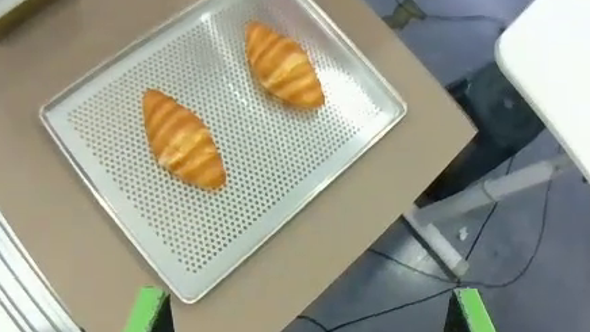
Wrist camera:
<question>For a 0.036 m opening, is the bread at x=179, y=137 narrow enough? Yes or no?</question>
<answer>no</answer>
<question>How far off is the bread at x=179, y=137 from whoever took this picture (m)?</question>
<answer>approximately 0.555 m</answer>
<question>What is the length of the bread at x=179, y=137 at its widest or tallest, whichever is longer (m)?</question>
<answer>approximately 0.129 m</answer>
